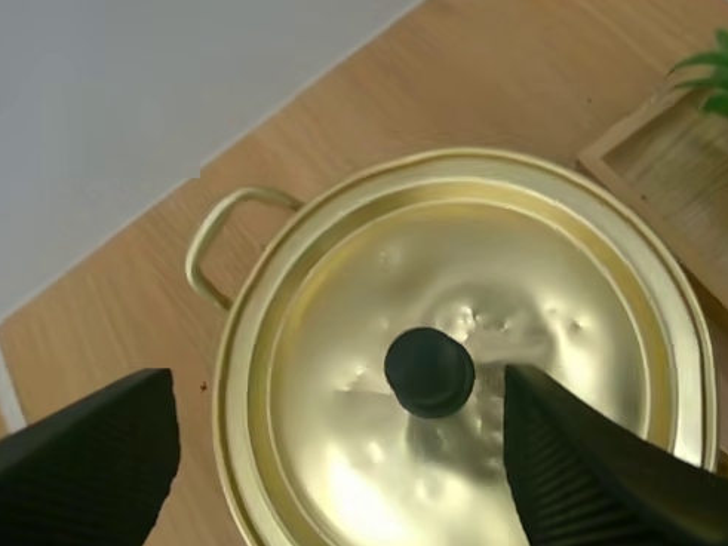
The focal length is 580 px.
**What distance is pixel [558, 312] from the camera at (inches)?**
7.6

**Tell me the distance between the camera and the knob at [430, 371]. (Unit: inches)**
6.8

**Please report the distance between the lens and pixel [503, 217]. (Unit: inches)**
8.3

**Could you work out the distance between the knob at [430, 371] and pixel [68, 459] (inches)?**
4.3

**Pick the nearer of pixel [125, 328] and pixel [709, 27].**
pixel [709, 27]

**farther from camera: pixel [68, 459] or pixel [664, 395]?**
pixel [664, 395]

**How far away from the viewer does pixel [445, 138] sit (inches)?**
12.1

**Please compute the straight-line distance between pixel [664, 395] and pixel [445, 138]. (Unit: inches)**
7.0

